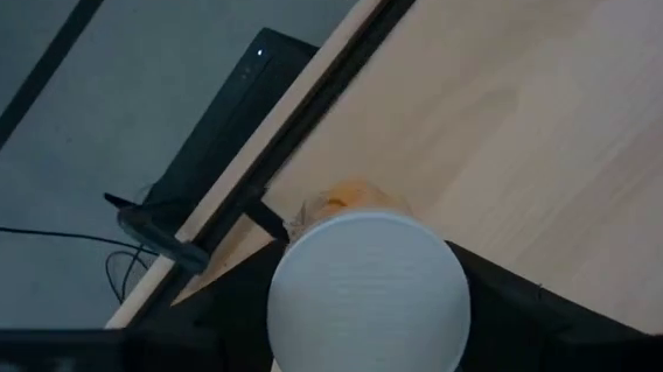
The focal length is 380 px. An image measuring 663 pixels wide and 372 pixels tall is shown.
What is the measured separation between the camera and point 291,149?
0.36 metres

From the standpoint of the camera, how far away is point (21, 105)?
1220mm

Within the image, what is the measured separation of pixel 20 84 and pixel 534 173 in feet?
5.06

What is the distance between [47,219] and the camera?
1.23 meters

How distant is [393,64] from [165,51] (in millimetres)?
1142

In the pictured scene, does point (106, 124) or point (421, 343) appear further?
point (106, 124)

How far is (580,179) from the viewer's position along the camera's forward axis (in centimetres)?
19.9

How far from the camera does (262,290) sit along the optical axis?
0.08 metres

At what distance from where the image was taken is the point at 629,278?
0.20 meters

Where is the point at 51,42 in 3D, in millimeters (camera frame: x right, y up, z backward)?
(-887, 455, -1201)

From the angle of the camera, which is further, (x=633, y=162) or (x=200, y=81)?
(x=200, y=81)

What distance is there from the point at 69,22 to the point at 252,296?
1480 mm

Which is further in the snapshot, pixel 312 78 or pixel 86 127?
pixel 86 127

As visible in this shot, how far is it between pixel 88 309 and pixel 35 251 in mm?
263

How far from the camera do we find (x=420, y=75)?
0.700 feet

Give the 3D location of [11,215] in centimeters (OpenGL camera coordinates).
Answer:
(-106.3, -9.7, -123.9)

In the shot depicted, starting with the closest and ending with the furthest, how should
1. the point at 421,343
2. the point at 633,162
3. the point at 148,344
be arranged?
1. the point at 148,344
2. the point at 421,343
3. the point at 633,162

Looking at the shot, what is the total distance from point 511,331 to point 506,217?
0.15 metres

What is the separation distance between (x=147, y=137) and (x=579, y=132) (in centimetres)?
121.3

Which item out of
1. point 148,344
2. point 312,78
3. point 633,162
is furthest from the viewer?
point 312,78

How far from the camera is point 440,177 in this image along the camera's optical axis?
20.9 cm

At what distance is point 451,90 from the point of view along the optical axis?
0.687 feet

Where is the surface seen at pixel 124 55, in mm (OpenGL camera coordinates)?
(-643, 406, -1177)
